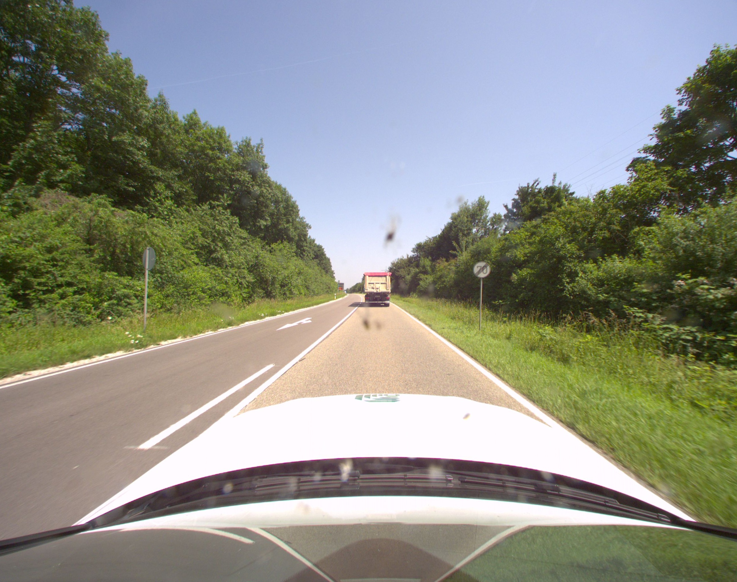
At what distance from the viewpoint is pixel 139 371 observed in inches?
211

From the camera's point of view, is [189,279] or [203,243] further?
[203,243]

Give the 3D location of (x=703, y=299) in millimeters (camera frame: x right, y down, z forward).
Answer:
(7136, 222, 5976)

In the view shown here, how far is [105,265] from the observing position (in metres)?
13.9

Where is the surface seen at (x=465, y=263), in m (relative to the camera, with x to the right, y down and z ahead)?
(8.10, -2.27, 24.47)

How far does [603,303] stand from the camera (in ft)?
29.1

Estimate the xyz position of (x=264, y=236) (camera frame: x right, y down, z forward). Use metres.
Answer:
(-21.39, -10.20, 54.08)

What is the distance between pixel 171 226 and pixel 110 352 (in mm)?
13137

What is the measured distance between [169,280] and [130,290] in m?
1.98

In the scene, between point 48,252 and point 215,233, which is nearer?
point 48,252

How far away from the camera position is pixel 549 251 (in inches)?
425

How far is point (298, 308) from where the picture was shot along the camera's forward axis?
2368 centimetres

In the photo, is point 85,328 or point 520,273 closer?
point 85,328

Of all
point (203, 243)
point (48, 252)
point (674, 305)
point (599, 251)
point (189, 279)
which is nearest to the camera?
point (674, 305)

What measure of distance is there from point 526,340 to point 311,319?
34.6 ft

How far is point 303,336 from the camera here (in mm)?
9230

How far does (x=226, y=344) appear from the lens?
25.6ft

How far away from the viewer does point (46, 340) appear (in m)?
7.27

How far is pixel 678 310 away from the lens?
21.3 feet

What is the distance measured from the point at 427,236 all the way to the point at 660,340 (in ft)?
165

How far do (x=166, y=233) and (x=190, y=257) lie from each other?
258 cm

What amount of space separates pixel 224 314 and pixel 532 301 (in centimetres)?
1551

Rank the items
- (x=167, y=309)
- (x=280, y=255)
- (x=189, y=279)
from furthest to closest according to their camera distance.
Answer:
(x=280, y=255) → (x=189, y=279) → (x=167, y=309)
